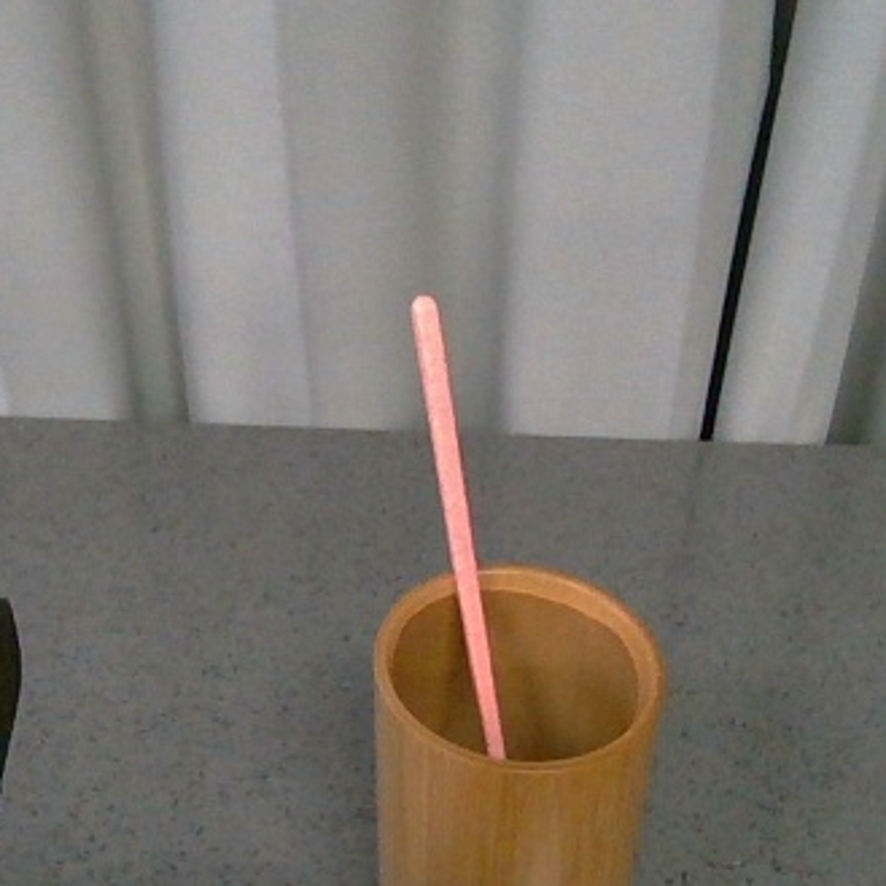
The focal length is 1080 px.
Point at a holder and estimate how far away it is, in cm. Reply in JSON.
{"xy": [518, 798], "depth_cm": 27.7}
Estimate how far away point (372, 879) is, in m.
0.389
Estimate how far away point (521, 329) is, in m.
0.620
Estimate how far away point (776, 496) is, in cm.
59.3
